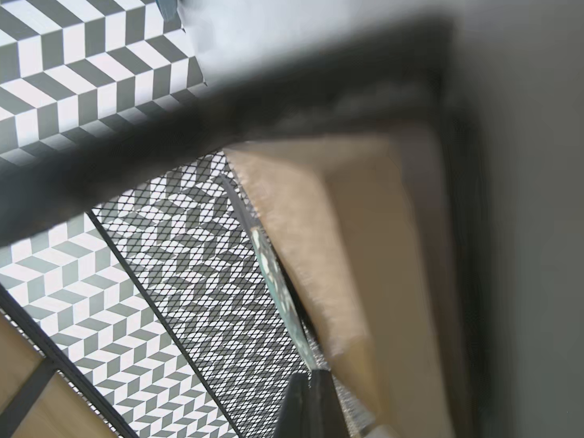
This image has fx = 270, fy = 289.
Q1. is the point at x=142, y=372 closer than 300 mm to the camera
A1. No.

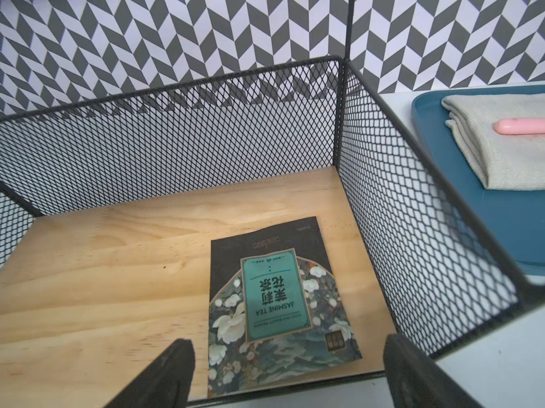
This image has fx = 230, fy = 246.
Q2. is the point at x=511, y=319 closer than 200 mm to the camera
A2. Yes.

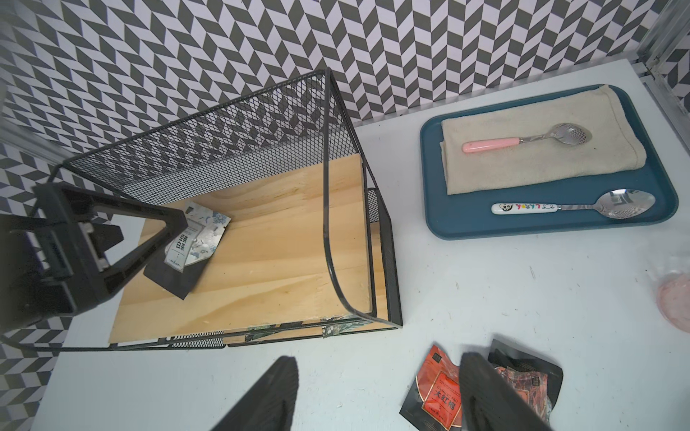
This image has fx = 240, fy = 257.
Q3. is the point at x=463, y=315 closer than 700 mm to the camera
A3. Yes.

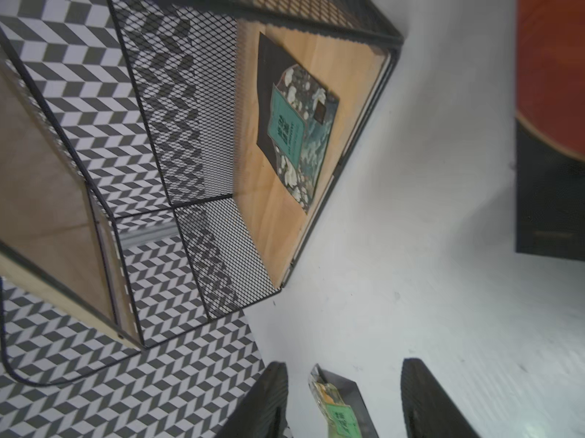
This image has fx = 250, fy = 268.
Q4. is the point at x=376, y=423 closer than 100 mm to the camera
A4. No.

